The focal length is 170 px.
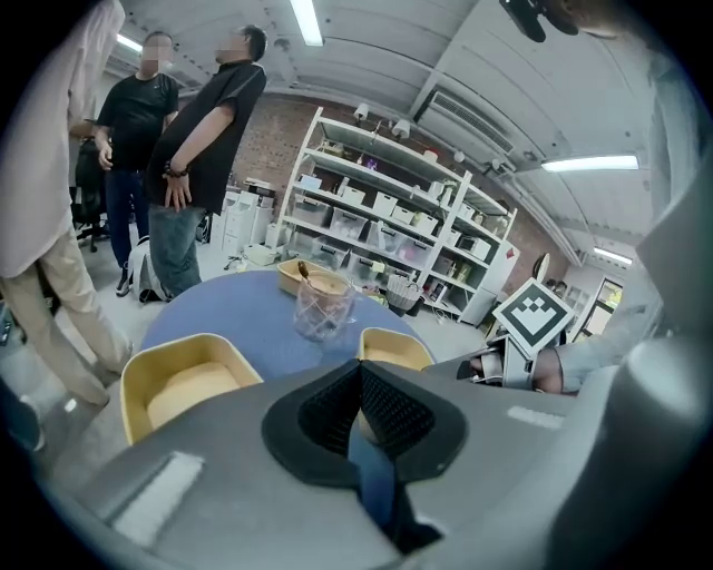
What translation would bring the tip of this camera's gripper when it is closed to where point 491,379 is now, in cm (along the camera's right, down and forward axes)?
(13.4, 5.0, 2.7)

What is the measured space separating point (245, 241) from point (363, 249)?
1.559 meters

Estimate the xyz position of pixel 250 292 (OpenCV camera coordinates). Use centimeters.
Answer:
(-21.4, 1.9, 29.8)

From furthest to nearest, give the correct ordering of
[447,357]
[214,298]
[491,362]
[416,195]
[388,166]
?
[388,166]
[416,195]
[447,357]
[214,298]
[491,362]

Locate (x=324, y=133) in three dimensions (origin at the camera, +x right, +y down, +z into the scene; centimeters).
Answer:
(-44.7, -197.0, 175.9)

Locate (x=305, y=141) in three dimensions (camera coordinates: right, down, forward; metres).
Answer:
(-0.594, -1.582, 1.519)

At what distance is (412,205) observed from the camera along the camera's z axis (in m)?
2.319

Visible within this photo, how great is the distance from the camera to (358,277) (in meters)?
2.077

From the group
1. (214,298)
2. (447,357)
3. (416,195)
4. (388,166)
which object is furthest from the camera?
(388,166)

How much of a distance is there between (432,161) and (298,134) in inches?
77.02

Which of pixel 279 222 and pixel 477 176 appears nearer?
pixel 279 222

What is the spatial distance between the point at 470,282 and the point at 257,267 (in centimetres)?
299.2

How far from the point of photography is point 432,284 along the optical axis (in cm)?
246.1

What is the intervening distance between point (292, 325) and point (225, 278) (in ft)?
0.621

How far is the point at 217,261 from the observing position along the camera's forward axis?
4.821 feet

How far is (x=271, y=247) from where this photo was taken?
211.5 centimetres

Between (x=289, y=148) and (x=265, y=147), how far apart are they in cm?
39.2

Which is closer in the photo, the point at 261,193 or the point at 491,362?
the point at 491,362

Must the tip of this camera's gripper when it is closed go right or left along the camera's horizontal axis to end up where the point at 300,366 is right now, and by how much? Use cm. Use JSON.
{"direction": "left", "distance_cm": 8.4}

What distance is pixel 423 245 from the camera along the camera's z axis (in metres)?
1.902

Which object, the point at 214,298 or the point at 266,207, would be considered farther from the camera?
the point at 266,207

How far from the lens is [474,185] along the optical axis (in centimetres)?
220.5

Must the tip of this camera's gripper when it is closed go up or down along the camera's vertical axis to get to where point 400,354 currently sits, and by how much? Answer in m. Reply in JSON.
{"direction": "down", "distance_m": 0.071}

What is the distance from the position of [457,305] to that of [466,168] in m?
2.268

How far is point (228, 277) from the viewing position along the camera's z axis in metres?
0.307

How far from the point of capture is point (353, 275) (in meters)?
2.063

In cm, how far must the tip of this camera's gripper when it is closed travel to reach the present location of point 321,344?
16.3
